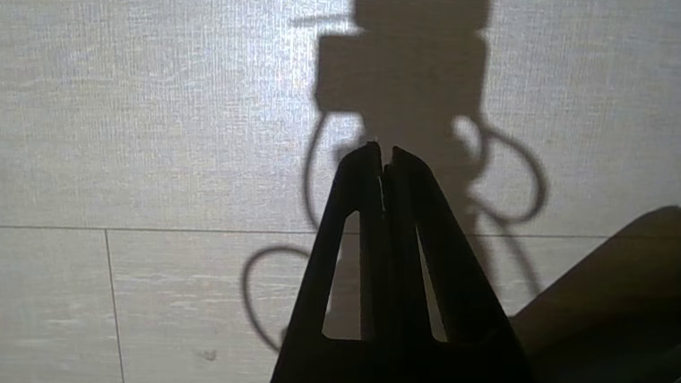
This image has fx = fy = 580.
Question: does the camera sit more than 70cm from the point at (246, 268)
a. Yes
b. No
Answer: b

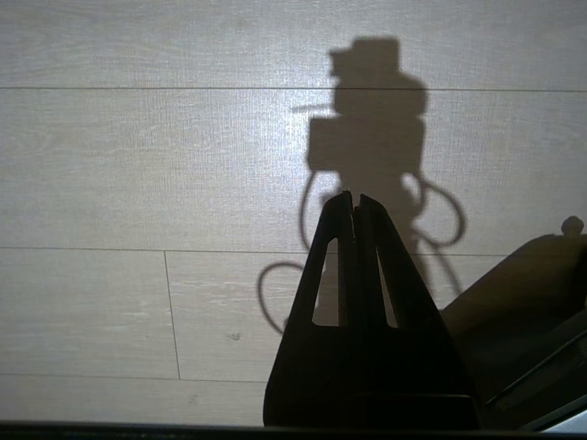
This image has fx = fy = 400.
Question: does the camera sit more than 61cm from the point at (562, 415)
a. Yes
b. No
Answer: b

